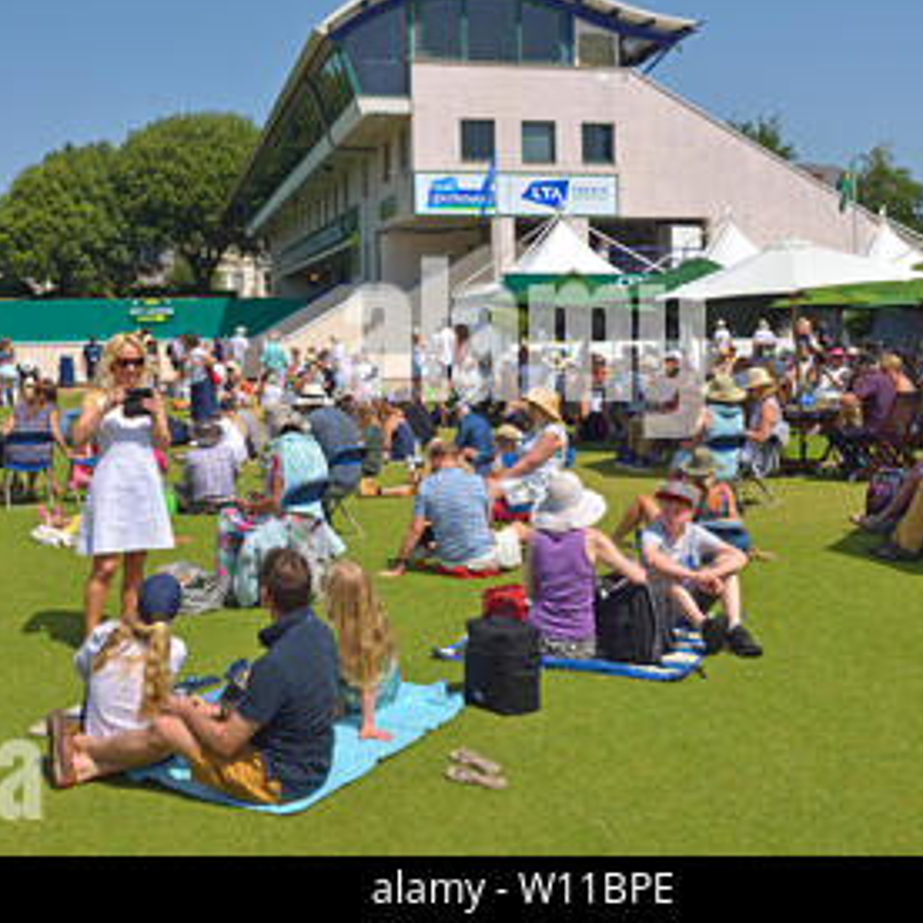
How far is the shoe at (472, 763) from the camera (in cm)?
477.7
